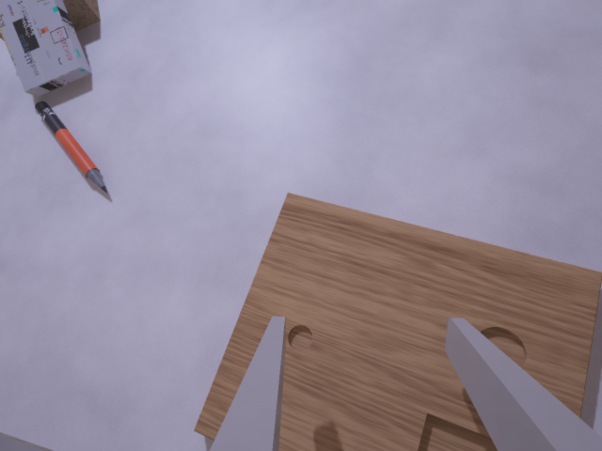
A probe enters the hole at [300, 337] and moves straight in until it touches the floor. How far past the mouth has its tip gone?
0.003 m
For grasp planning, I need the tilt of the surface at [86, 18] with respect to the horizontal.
90 deg
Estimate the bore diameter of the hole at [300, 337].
0.012 m
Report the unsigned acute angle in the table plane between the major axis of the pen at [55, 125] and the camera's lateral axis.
48 deg
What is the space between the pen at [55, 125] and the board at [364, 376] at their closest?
0.118 m
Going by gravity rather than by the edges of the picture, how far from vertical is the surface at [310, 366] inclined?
90 deg
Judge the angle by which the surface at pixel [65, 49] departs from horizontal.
25 deg
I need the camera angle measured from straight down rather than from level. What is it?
24 deg
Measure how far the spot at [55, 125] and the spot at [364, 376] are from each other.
0.262 m
